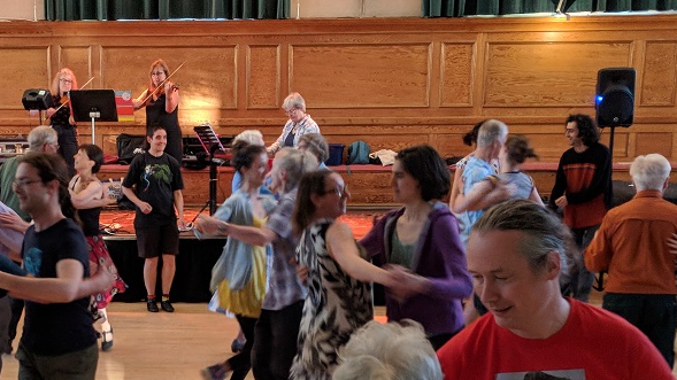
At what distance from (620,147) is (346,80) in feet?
10.9

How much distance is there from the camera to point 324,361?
2.95 metres

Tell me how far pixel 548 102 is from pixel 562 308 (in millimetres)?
9122

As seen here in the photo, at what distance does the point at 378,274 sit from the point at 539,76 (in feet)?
26.7

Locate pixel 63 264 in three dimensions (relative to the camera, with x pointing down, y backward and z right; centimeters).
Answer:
(25, -257, -91)

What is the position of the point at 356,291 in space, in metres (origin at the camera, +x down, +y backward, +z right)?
(0.37, -2.95, 0.06)

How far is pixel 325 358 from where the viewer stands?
2.95 meters

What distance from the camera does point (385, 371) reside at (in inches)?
51.4

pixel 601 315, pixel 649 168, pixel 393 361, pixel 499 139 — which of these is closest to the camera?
pixel 393 361

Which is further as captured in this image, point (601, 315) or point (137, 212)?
point (137, 212)

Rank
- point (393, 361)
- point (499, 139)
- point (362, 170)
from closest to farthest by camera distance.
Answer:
point (393, 361)
point (499, 139)
point (362, 170)

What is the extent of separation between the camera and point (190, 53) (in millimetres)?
9894

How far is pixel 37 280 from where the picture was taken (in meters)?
2.50

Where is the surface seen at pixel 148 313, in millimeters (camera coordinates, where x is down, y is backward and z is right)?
(979, -6188, -1495)

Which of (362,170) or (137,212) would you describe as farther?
(362,170)

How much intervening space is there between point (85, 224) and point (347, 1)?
6476 millimetres

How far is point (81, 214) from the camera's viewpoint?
4.66m

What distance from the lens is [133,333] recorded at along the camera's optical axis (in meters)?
5.62

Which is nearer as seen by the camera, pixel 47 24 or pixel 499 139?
pixel 499 139

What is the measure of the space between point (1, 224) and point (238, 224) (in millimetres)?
1169

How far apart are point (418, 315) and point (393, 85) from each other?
7448 millimetres

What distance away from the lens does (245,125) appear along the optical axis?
997cm

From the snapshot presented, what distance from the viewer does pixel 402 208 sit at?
9.87ft
